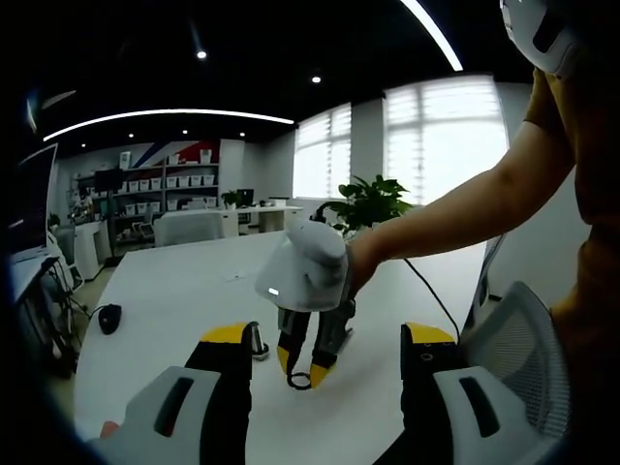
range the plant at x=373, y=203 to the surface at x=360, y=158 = 2.14m
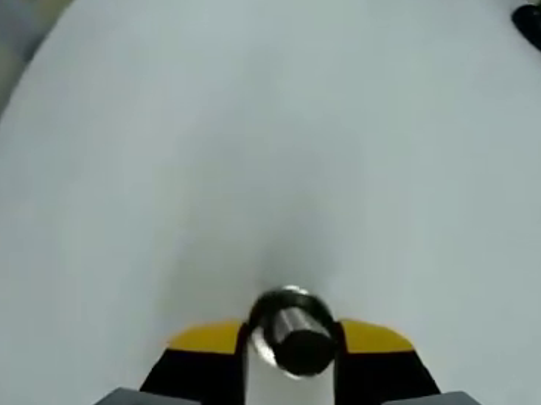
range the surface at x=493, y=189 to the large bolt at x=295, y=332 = 0.17m
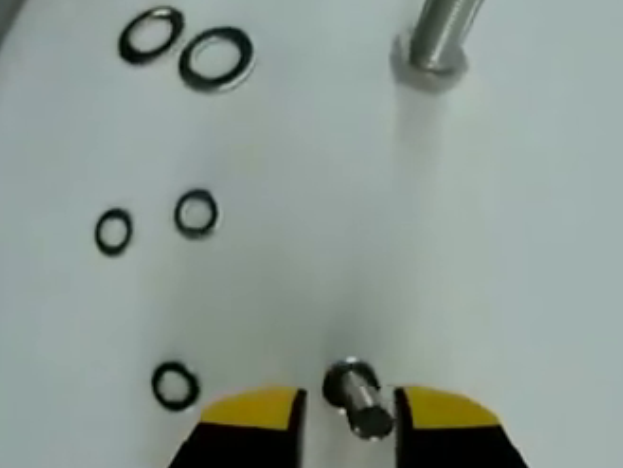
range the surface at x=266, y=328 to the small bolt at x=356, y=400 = 0.04m
